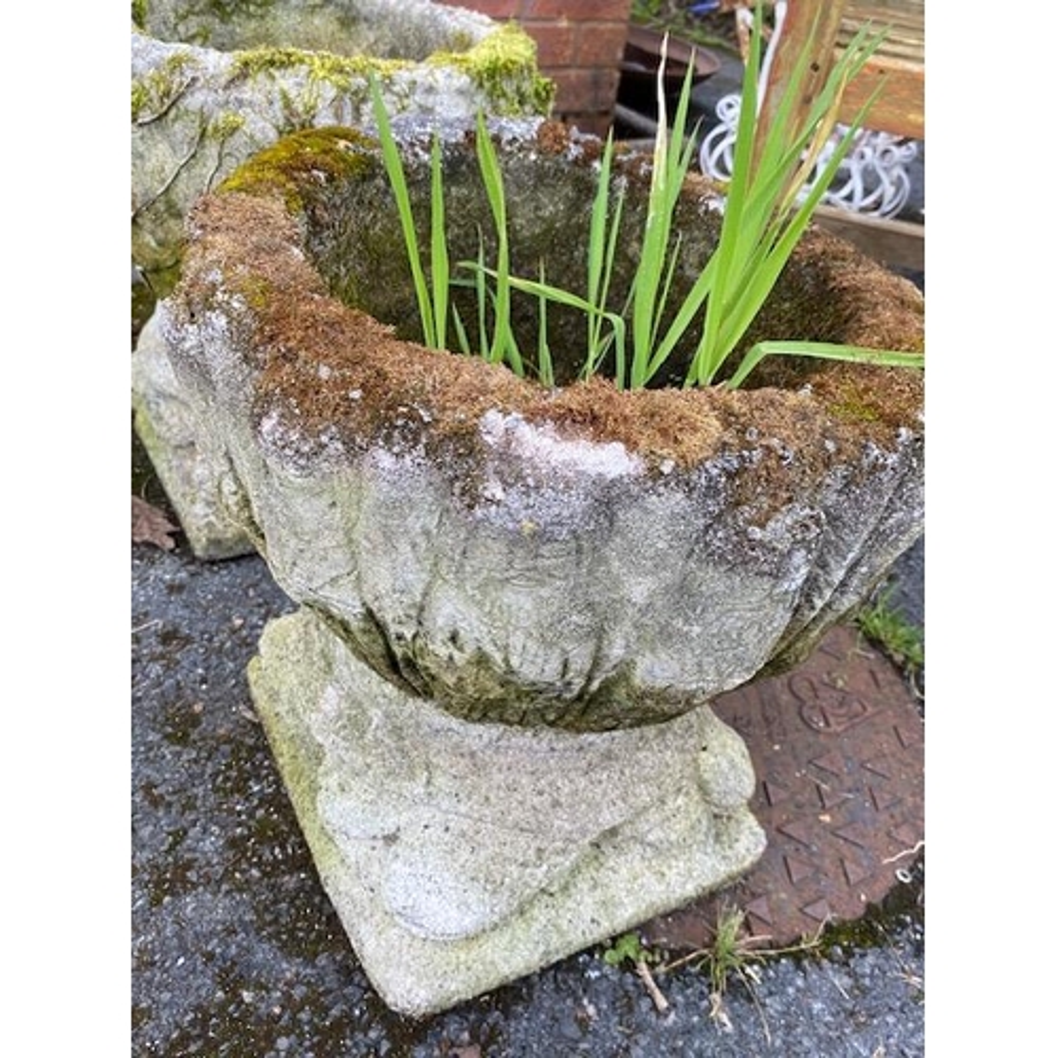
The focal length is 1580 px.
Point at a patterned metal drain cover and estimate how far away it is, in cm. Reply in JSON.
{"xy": [819, 796], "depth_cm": 118.9}
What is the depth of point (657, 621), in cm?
80.4
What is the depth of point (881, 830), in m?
1.17
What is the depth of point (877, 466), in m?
0.81
